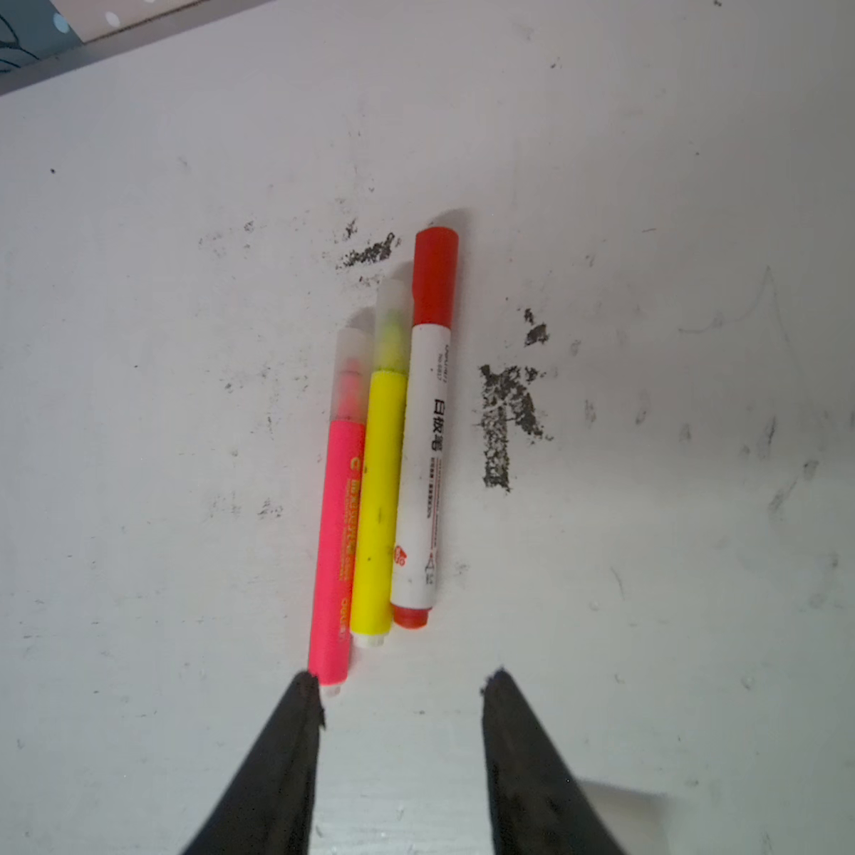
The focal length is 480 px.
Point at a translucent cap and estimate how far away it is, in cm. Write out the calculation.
Position in the image: (353, 340)
Opposite edges: (347, 420), (356, 329)
Apparent size = √((356 - 347)² + (420 - 329)²) = 91 px
Physical size ≈ 3.6 cm
Distance from the camera = focal length · physical size / apparent size = 480 · 3.6 / 91 = 19.0 cm
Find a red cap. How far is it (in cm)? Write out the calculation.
Position in the image: (438, 241)
Opposite edges: (430, 323), (438, 227)
Apparent size = √((438 - 430)² + (323 - 227)²) = 96 px
Physical size ≈ 3.7 cm
Distance from the camera = focal length · physical size / apparent size = 480 · 3.7 / 96 = 18.5 cm
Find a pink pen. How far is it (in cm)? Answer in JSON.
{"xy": [329, 636], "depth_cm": 18.0}
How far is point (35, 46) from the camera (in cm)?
30.2
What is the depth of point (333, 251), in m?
0.22
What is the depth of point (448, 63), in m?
0.22
